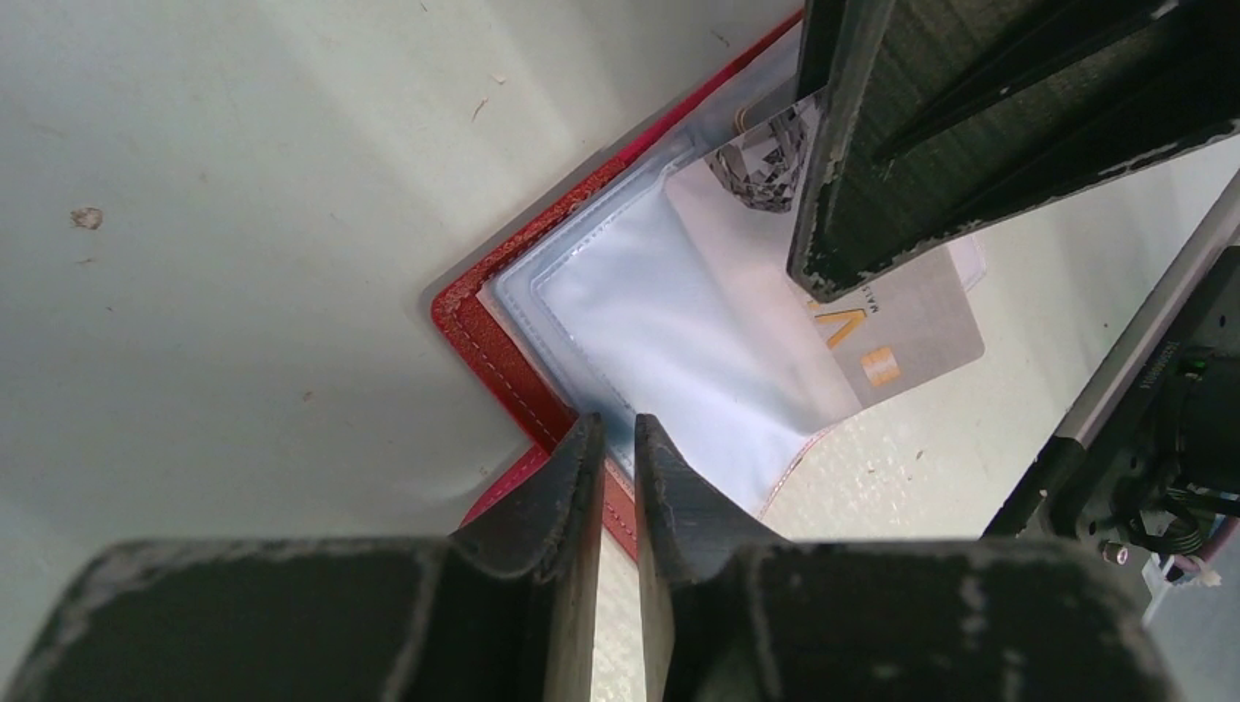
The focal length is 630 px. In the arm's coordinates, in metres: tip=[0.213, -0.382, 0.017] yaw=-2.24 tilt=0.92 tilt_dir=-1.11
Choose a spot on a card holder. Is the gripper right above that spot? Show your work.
Card holder: pixel (483, 329)
Where the gripper would land: (597, 421)
Error right in the picture ≈ -0.030 m
Error up in the picture ≈ 0.023 m
Picture right, in the arm's axes = (cos(yaw), sin(yaw)) = (cos(-2.24), sin(-2.24)) = (-0.620, -0.784)
Picture up, in the arm's axes = (-sin(yaw), cos(yaw)) = (0.784, -0.620)
Move = error right * picture right + error up * picture up = -0.030 * (-0.620, -0.784) + 0.023 * (0.784, -0.620) = (0.037, 0.009) m
Target = tip + move = (0.213, -0.382) + (0.037, 0.009) = (0.250, -0.373) m
Distance to move = sqrt(0.037^2 + 0.009^2) = 0.038 m
Lined up (within 0.02 m)? 0.038 >= 0.02, so no
